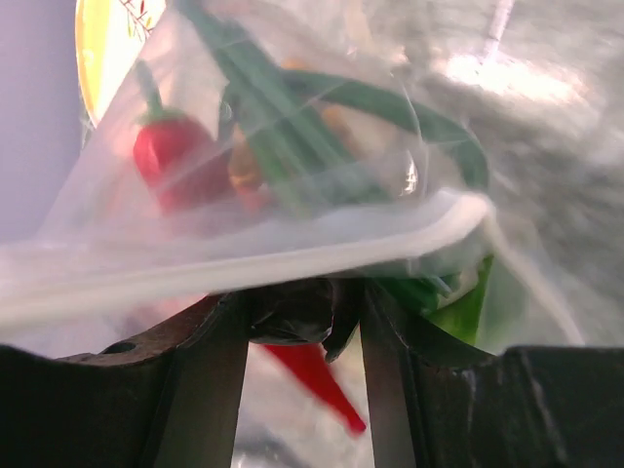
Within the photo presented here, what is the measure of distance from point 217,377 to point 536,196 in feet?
0.56

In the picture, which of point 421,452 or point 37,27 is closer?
point 421,452

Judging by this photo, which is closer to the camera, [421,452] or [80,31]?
[421,452]

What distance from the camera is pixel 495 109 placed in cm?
19.3

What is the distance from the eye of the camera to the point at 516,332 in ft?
0.66

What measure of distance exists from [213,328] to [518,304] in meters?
0.17

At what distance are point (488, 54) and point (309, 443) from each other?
12.71 inches

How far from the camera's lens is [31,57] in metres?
0.47

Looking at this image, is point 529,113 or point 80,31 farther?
point 80,31

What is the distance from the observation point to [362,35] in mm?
231

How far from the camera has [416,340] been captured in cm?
8.1

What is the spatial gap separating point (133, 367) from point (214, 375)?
0.04 meters

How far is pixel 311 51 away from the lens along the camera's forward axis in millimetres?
253

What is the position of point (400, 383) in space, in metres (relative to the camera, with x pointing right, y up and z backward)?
(0.015, -0.029, -0.072)

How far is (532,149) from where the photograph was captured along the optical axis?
18.5cm

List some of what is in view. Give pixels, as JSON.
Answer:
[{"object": "whitish zipper", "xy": [244, 261]}, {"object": "red chili", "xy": [166, 156]}]

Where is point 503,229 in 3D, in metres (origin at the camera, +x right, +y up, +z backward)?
(0.097, 0.001, -0.200)

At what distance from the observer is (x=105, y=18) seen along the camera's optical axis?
40.5 cm
